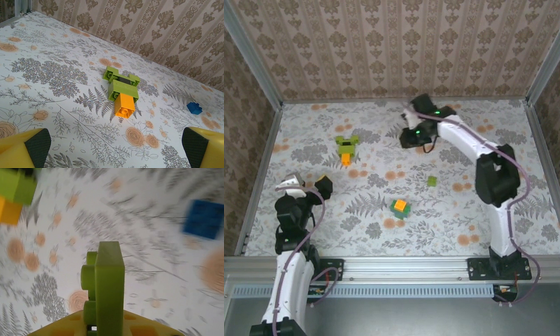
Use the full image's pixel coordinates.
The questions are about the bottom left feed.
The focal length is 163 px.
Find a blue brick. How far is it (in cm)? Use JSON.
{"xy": [207, 219], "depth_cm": 14.4}
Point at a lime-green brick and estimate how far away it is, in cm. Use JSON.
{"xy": [108, 294], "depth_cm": 5.6}
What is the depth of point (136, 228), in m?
0.191
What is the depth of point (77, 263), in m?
0.224
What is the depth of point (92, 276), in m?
0.064
